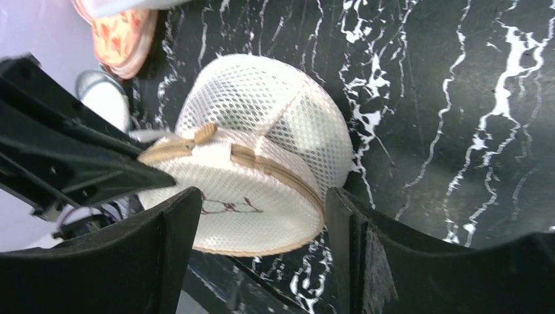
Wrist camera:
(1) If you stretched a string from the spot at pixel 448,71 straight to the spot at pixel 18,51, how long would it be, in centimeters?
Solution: Looks like 72.4 cm.
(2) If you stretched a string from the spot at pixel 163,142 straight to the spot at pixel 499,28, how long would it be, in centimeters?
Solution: Looks like 25.5 cm.
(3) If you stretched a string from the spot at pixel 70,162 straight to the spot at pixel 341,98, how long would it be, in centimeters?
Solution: Looks like 23.5 cm.
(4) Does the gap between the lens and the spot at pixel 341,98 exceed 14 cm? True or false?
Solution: true
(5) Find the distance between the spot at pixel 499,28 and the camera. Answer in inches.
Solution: It's roughly 8.1 in from the lens.
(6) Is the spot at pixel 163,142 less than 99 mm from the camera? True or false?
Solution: false
